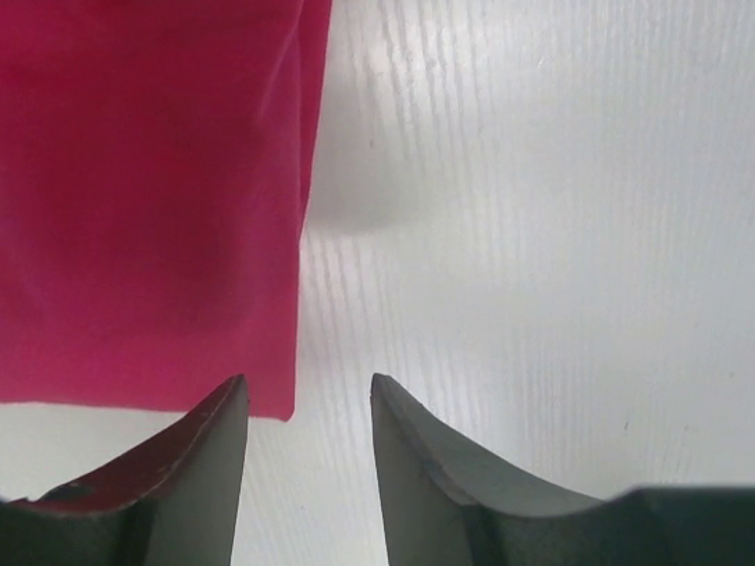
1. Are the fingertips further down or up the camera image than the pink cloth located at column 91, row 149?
down
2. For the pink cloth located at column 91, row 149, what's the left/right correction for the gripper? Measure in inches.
2.3 in to the left
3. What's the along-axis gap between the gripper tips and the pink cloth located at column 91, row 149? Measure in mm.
48 mm
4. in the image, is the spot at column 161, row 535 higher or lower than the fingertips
lower
